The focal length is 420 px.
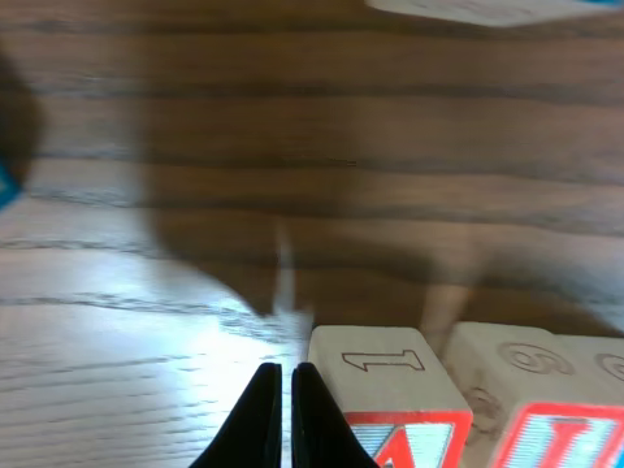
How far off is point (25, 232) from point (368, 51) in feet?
0.274

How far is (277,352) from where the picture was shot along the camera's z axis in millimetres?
112

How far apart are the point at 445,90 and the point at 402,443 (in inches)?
2.96

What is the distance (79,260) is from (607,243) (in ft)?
0.438

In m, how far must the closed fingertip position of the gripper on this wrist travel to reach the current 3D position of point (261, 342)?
0.017

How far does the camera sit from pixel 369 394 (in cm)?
8.8

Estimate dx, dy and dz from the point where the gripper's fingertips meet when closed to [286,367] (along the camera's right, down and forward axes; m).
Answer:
(0.000, 0.002, 0.020)

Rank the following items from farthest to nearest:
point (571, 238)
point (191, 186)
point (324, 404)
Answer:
point (571, 238) → point (191, 186) → point (324, 404)

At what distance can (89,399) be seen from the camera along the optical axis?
0.353ft

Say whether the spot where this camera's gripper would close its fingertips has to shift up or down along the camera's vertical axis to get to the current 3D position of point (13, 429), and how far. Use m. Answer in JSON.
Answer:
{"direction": "down", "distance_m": 0.019}

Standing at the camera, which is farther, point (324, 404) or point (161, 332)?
point (161, 332)

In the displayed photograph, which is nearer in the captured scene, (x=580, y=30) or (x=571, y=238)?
(x=580, y=30)

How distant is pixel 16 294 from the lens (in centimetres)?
9.3

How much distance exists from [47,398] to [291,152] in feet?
0.295

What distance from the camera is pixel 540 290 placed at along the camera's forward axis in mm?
119

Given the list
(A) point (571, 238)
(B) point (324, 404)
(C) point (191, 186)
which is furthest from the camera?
(A) point (571, 238)

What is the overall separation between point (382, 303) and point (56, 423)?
9.3 cm

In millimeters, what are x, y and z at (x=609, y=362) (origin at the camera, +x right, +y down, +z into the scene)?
(76, 33, 113)

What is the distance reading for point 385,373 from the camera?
0.313ft

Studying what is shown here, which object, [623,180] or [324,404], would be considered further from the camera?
[623,180]

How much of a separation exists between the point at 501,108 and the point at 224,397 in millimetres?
100

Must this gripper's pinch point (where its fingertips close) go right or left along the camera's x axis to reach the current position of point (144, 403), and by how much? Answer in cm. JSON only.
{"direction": "left", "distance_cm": 3.8}

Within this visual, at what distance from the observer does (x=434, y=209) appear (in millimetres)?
104

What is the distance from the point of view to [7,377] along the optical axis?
101 millimetres

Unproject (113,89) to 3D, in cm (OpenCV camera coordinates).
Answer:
(-4.0, -2.9, 8.1)

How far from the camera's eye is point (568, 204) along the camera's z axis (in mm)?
110

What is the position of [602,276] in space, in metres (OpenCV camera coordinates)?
(0.079, 0.012, 0.120)
